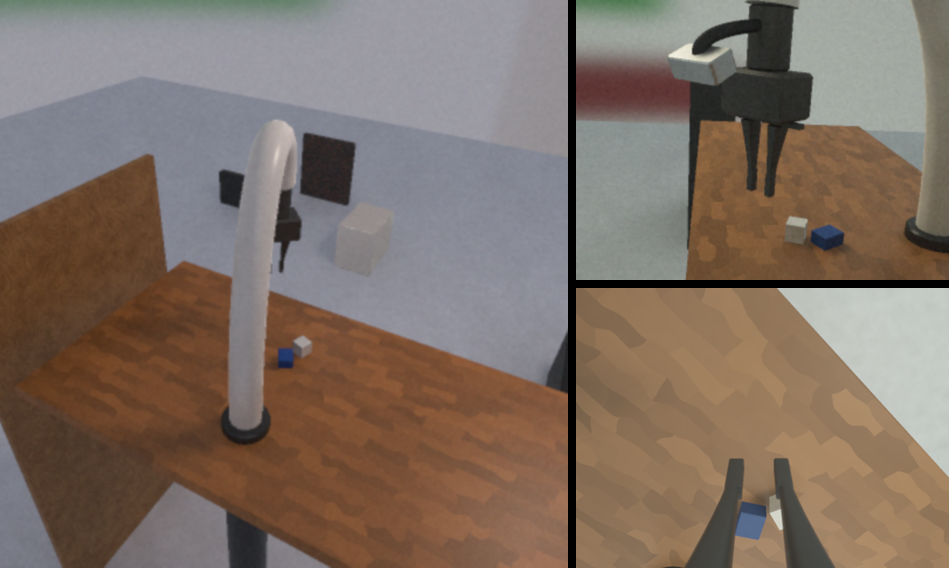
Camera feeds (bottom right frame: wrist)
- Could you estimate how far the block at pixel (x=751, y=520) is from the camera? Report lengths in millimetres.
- Its depth is about 318mm.
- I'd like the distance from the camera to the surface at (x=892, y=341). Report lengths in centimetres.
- 115.0cm from the camera.
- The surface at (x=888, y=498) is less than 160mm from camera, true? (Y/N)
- N
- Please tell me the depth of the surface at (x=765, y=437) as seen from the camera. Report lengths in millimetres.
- Roughly 295mm from the viewpoint.
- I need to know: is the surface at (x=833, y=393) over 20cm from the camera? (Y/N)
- Y
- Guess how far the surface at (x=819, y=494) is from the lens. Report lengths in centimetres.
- Roughly 32.7cm from the viewpoint.
